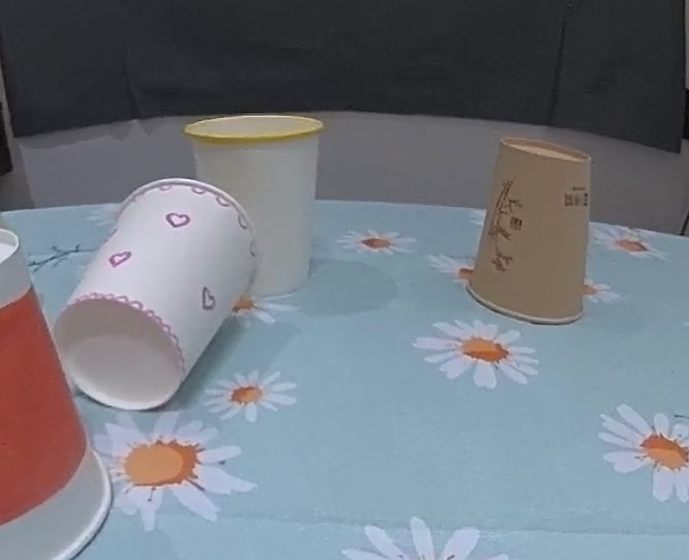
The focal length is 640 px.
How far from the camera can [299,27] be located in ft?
3.129

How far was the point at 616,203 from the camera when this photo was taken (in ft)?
3.456

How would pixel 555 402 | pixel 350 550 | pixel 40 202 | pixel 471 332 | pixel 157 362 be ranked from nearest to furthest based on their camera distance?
pixel 350 550, pixel 157 362, pixel 555 402, pixel 471 332, pixel 40 202

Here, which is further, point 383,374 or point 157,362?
point 383,374

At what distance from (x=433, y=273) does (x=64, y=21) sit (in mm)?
870

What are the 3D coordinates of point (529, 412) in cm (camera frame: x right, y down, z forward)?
(7.9, 5.1, 25.5)

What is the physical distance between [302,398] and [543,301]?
5.99 inches

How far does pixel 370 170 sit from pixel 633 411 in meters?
0.816

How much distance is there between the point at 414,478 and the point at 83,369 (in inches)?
5.27

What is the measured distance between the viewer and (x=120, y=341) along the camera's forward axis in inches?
8.91

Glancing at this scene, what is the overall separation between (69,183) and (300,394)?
95.1 centimetres

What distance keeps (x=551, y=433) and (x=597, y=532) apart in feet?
0.181

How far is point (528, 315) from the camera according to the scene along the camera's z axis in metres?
0.334

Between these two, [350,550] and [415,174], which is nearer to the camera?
[350,550]

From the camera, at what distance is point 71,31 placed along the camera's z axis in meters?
0.953

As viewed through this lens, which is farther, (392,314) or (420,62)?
(420,62)

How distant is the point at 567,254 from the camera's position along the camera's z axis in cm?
32.7

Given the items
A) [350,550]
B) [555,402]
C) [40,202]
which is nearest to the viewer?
[350,550]

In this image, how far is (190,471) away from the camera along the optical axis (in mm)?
207

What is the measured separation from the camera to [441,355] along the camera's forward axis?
11.59 inches

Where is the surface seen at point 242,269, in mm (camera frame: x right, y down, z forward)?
(-45, -5, 285)

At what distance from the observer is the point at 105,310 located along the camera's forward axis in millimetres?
218

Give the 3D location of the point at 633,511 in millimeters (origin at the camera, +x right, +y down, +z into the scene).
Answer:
(108, 73, 202)
